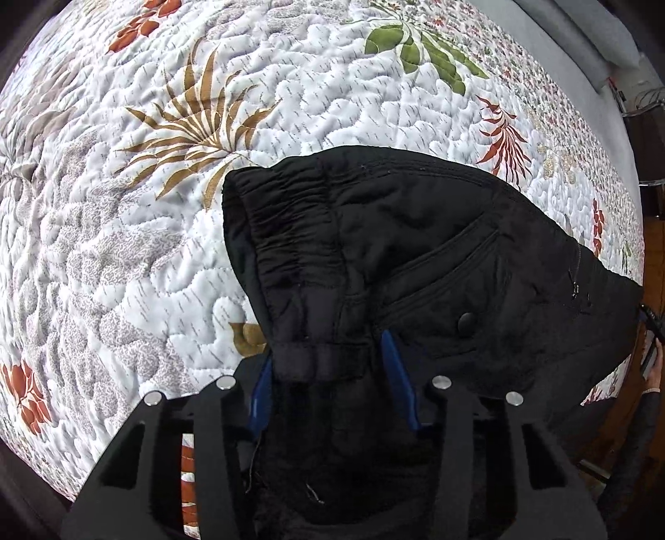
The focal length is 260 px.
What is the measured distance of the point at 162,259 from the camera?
0.193 meters

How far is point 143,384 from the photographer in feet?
0.595

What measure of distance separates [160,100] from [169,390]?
0.302 m

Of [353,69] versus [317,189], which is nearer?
[317,189]

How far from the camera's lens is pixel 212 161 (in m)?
0.207

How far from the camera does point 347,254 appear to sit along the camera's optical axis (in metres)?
0.179

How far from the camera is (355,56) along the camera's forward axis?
9.00 inches

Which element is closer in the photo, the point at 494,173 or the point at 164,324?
the point at 164,324

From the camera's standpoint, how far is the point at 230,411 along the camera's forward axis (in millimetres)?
66

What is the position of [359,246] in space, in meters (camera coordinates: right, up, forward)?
(0.018, 0.020, 0.182)

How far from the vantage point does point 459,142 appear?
281 millimetres

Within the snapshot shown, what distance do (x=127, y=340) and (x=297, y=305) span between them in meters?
0.181

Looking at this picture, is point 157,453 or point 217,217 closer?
point 157,453

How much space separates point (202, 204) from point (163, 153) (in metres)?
0.073

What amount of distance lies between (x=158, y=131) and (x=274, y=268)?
0.202 metres

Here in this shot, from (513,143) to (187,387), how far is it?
0.580 meters

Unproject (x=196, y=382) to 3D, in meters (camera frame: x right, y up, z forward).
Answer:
(-0.132, -0.104, 0.202)

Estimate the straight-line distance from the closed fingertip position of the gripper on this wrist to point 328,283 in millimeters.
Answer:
49

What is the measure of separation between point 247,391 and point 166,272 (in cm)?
17.5

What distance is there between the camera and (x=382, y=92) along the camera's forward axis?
9.60 inches

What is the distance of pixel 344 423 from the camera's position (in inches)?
6.13

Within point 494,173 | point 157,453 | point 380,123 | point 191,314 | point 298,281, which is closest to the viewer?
point 157,453

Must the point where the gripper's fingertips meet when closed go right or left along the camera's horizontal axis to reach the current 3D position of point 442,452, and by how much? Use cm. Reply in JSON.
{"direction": "right", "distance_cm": 2.6}

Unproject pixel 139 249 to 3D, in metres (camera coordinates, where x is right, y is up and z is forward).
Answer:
(-0.180, 0.022, 0.183)

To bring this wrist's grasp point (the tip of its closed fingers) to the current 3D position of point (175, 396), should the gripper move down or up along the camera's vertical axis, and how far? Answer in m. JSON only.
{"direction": "down", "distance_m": 0.085}

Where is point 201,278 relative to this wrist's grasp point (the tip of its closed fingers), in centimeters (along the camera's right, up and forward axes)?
(-11.9, 3.0, 7.5)

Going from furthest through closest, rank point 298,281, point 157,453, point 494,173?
point 494,173 > point 298,281 > point 157,453
